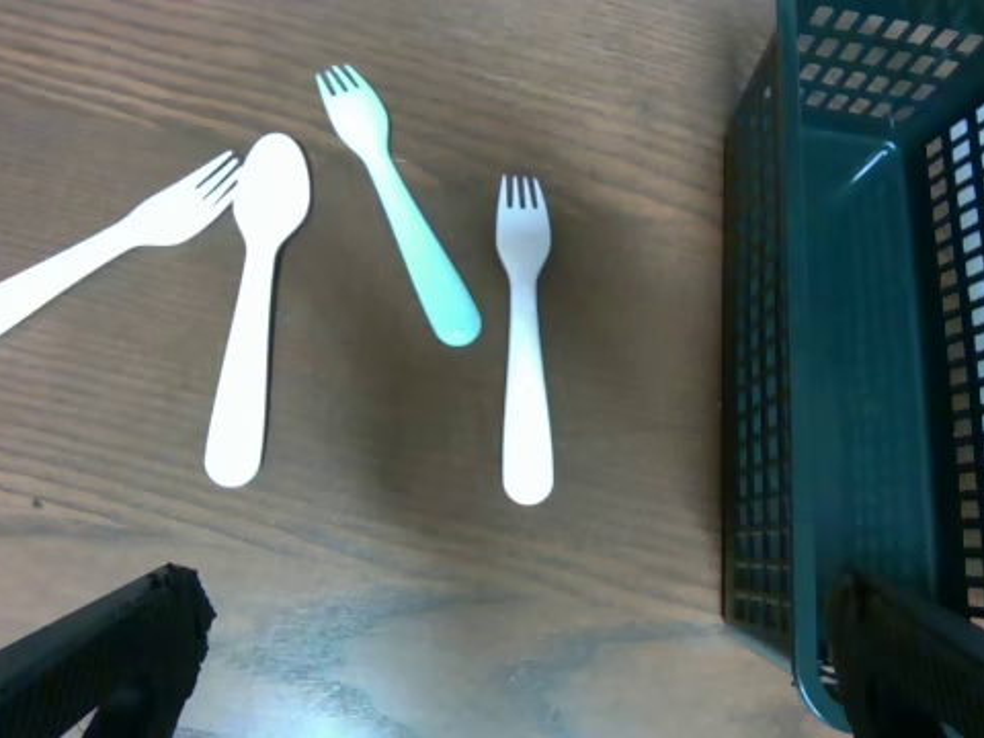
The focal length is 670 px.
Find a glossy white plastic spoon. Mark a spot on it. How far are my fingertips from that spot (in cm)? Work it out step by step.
Where the fingertips would meet: at (502, 605), depth ≈ 9.5 cm
Glossy white plastic spoon: at (273, 193), depth ≈ 30.9 cm
Ahead = object depth - fingertip depth = 30.9 - 9.5 = 21.4 cm
Right of the fingertips ≈ -10.9 cm
Down from the fingertips ≈ -11.6 cm
Total distance = √(ahead² + right² + down²) = √(21.4² + (-10.9)² + (-11.6)²) = 26.7 cm
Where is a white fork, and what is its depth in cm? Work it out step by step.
Location: (519, 214)
Edges: (523, 177), (526, 503)
Apparent size = √((526 - 523)² + (503 - 177)²) = 326 px
Physical size ≈ 15.8 cm
Distance from the camera = focal length · physical size / apparent size = 670 · 15.8 / 326 = 32.5 cm
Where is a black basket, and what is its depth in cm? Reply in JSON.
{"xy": [929, 464], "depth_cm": 31.4}
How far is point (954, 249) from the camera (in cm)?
31.7
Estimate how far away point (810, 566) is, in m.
0.21
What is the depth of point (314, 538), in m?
0.28
